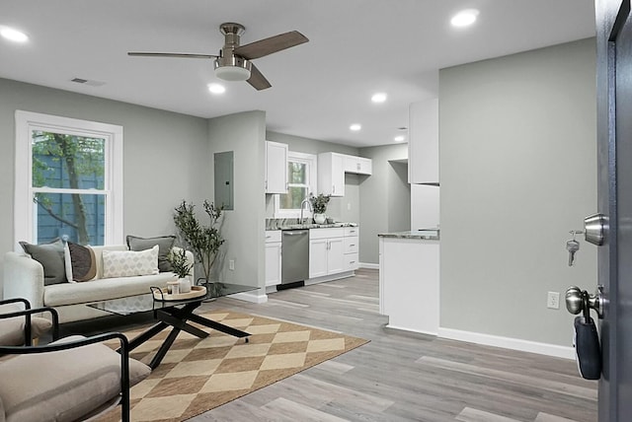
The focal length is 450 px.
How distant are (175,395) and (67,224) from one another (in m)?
2.95

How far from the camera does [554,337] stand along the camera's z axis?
134 inches

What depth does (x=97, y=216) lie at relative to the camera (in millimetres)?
5047

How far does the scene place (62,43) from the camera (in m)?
3.38

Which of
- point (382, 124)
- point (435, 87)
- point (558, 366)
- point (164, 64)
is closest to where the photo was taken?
point (558, 366)

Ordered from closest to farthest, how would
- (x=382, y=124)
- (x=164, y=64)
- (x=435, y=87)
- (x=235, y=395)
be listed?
(x=235, y=395) → (x=164, y=64) → (x=435, y=87) → (x=382, y=124)

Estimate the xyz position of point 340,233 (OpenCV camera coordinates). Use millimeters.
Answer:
(397, 364, 7355)

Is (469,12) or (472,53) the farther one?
(472,53)

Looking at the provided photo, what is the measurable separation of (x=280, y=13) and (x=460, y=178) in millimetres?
2005

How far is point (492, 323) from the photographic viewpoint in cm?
365

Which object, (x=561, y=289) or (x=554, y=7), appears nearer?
(x=554, y=7)

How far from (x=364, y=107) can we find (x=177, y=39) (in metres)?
2.71

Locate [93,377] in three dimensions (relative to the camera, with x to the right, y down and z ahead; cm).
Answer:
(-87, 65, 176)

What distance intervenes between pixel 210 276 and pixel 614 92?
5.72 m

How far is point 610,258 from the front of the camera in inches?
26.6

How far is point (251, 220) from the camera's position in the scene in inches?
220

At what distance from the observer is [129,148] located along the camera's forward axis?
17.1 ft

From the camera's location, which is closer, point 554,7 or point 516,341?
point 554,7

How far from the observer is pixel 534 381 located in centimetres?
290

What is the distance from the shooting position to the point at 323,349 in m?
3.58

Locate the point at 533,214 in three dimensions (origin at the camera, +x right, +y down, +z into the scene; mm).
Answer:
(1689, 27, 3480)

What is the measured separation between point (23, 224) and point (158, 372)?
7.90 ft

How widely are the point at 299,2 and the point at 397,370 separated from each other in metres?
2.50
